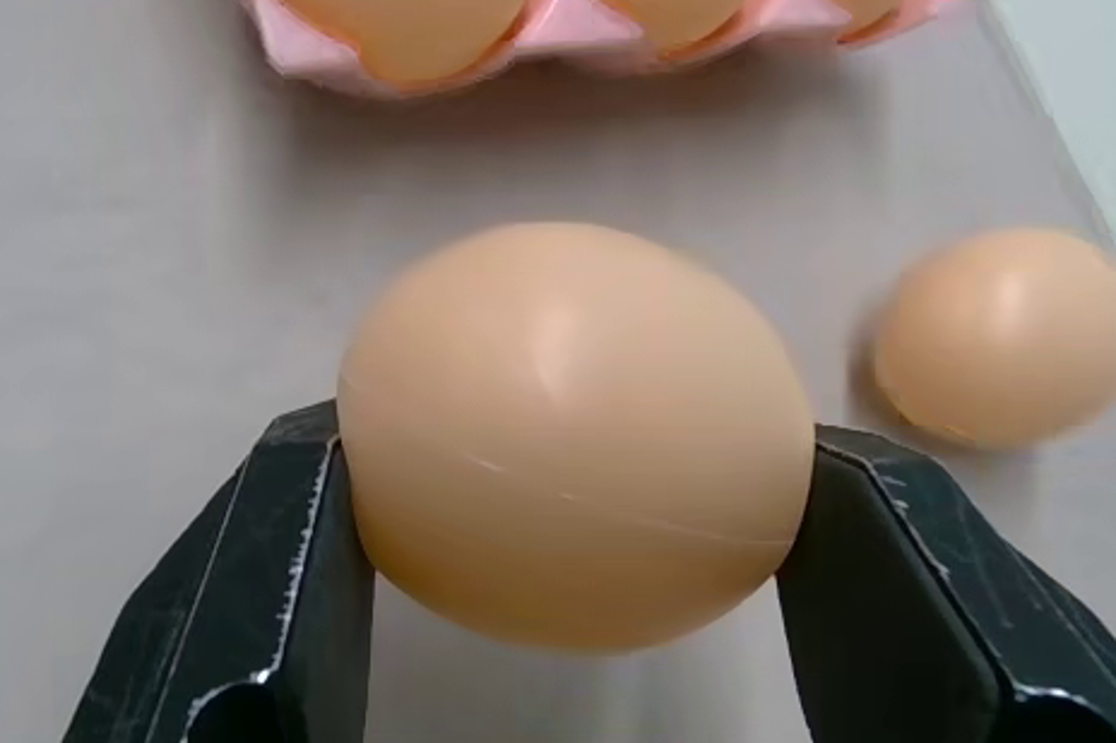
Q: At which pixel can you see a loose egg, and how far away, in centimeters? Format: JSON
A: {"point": [573, 431], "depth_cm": 7.5}
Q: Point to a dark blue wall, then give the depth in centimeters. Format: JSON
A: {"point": null, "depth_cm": null}
